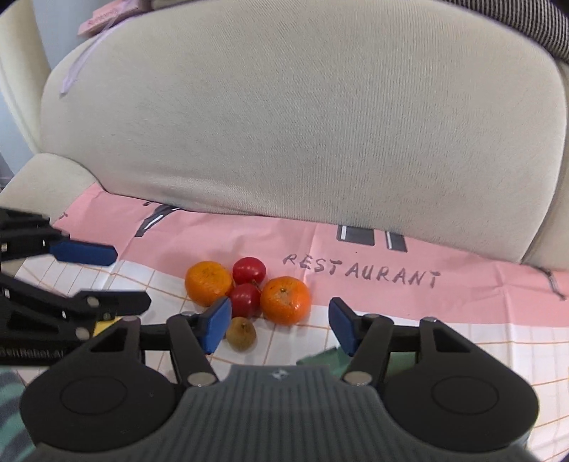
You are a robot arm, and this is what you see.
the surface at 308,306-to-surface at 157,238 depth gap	8.4 centimetres
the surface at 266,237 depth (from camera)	30.8 centimetres
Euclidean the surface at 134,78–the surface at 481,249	52.8 centimetres
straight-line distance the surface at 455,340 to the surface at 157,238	31.6 centimetres
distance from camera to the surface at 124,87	29.2 centimetres
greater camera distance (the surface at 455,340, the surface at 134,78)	the surface at 134,78
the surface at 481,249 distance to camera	28.0 centimetres
